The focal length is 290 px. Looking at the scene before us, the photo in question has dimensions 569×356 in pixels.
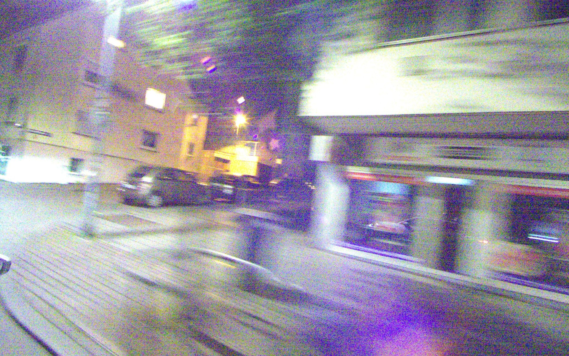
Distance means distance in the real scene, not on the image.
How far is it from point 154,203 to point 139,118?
10.3 meters

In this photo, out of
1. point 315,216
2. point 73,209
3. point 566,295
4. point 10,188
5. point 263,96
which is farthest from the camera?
point 315,216

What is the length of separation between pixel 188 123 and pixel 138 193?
13.0 metres

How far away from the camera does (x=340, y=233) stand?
24.4ft

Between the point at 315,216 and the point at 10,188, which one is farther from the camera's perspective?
the point at 315,216

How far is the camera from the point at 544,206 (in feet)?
30.1

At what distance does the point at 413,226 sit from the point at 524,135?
4047mm

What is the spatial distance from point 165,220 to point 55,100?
35.4ft

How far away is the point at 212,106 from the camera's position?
10.8ft

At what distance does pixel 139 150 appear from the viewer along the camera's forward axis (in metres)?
18.8

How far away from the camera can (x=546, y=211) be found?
9094 millimetres

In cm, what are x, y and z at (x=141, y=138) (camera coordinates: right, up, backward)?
(-930, 297, -1881)

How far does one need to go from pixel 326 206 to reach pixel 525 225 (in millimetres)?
6817

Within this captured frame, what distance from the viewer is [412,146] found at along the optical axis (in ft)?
21.8

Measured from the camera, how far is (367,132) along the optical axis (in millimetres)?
7222

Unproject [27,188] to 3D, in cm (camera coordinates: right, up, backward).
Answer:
(-1078, -9, -1219)

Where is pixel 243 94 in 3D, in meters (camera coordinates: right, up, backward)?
(-0.48, 0.98, -3.26)

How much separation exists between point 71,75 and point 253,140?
1736cm

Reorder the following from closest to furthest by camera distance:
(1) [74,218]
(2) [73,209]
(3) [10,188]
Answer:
(1) [74,218] → (2) [73,209] → (3) [10,188]

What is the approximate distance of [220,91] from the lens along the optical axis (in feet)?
10.1

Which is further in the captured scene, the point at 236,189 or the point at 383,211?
the point at 236,189

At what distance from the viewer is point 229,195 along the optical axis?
14.1 meters

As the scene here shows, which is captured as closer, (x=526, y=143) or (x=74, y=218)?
(x=526, y=143)
